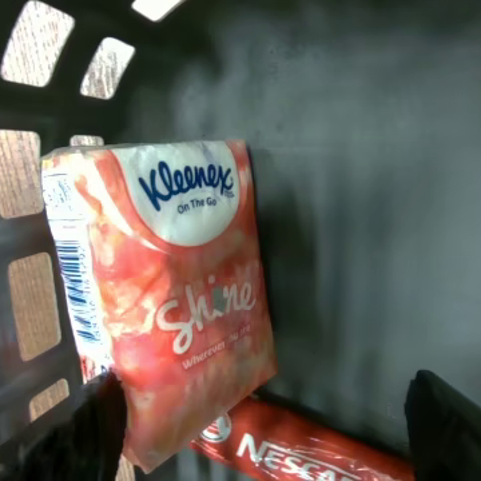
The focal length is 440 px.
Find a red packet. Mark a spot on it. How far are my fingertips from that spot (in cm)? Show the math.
Where the fingertips would meet: pixel (264, 394), depth ≈ 9.5 cm
Red packet: pixel (150, 205), depth ≈ 9.8 cm
Ahead = object depth - fingertip depth = 9.8 - 9.5 = 0.3 cm
Right of the fingertips ≈ -2.6 cm
Down from the fingertips ≈ -4.2 cm
Distance = sqrt(ahead^2 + right^2 + down^2) = sqrt(0.3^2 + (-2.6)^2 + (-4.2)^2) = 4.9 cm
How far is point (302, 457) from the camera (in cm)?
14.0
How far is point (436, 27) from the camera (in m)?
0.116
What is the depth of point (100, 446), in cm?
8.3
